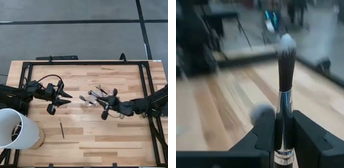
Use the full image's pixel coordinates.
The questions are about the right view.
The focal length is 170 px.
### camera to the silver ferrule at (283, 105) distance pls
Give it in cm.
9.1

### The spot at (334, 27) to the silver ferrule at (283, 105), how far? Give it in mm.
5755

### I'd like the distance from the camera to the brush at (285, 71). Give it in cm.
8.4

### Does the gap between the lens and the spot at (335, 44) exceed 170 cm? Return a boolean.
True

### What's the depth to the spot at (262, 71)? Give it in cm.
60.0

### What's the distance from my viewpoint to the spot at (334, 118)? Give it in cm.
38.2

